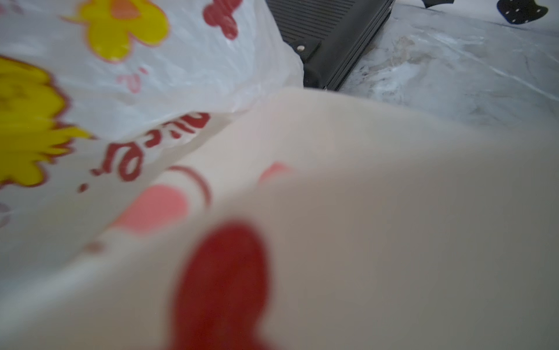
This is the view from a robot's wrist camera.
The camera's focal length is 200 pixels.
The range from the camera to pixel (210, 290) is 0.110 metres.
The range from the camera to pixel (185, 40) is 0.085 metres.
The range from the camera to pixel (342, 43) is 0.150 metres.
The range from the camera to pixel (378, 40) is 0.240 metres.
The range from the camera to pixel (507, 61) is 0.206 metres.
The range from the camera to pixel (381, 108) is 0.194 metres.
